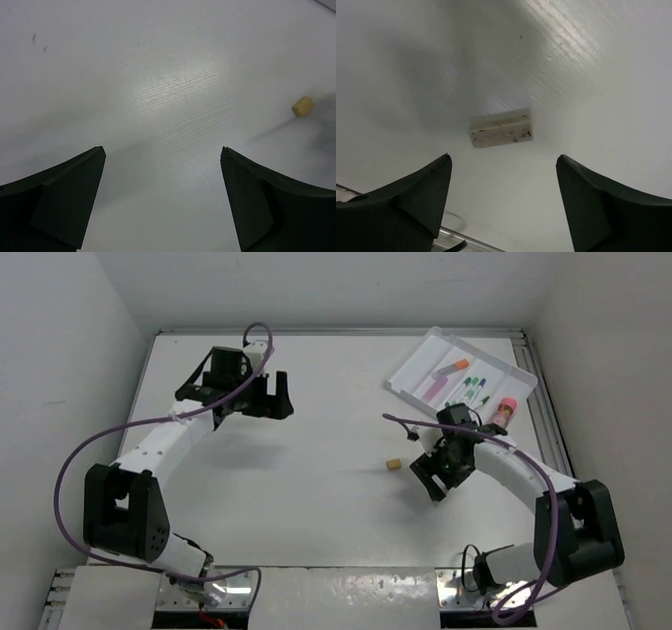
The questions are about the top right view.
The forward offset of the beige block at (499,128) from the gripper's fingertips along the approach axis is three centimetres.
